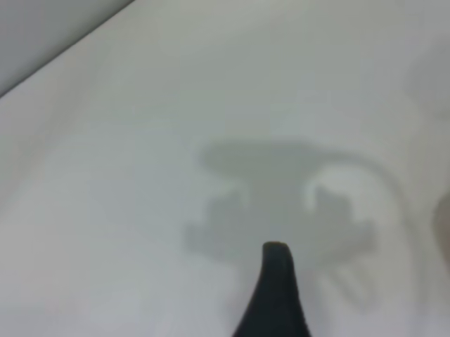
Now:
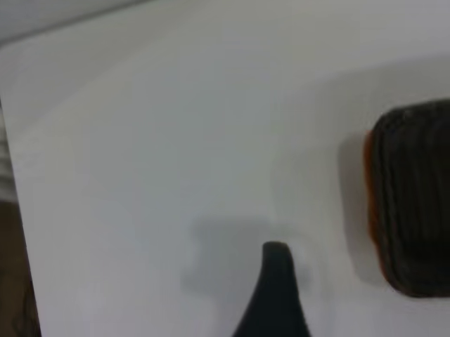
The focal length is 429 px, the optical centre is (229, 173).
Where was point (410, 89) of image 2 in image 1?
out of view
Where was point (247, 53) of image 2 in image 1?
[212, 55]
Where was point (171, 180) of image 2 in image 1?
[156, 299]
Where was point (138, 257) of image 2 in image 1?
out of view
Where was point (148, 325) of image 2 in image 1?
out of view
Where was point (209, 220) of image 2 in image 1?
out of view
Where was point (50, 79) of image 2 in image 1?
out of view
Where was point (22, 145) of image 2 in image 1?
out of view
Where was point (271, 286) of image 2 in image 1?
on the gripper
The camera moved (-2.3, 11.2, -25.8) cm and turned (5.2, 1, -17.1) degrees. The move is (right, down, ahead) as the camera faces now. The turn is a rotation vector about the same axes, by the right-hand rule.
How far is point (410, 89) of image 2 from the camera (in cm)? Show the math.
Same point in image 1: out of view, so can't triangulate
Depth ≈ 60.5 cm
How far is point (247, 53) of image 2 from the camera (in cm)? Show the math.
Same point in image 1: (212, 55)
Lens distortion: small
Corrected for the turn = (212, 55) rotated by (-5.2, -1, 17.1) degrees = (234, 95)
Shift in y = 95 - 53 = 42 px
Pixels from centre = 95 - 173 = -78 px
Depth = (focal length * move down - pixels from centre * move ahead) / shift = (429 * 11.2 - (-78) * (-25.8)) / 42 = (4804.8 - 2012.4) / 42 = 2792.4 / 42 = 66.5 cm
